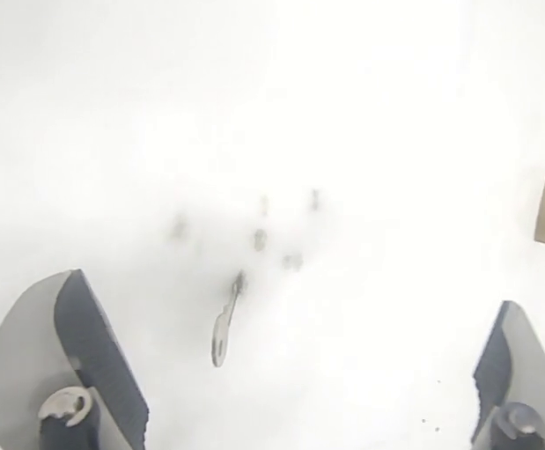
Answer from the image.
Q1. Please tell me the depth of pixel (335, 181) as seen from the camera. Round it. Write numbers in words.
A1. eighteen centimetres

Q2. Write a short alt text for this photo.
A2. A gripper's two open jaws frame a slender grey object and some faint smudges on a white surface.

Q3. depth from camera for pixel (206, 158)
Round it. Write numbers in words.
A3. fifteen centimetres

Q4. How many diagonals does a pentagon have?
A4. Five diagonals

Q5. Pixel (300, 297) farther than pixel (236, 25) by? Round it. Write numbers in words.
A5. four centimetres

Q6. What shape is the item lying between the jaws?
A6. It is long and thin, with one end wider and rounded.

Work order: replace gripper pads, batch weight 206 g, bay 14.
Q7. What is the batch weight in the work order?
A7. 206 g

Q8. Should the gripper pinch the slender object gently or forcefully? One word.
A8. Gently

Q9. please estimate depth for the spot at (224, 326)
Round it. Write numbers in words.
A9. seventeen centimetres

